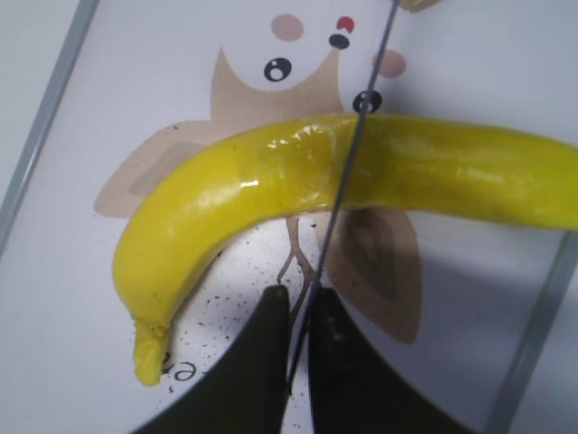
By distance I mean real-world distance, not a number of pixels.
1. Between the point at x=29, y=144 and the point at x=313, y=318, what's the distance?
Roughly 15.9 centimeters
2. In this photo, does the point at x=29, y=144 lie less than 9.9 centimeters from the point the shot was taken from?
No
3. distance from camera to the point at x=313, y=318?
Roughly 10.0 centimeters
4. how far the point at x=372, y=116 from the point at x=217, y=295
Roughly 9.5 centimeters
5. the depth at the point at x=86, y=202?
Roughly 19.0 centimeters
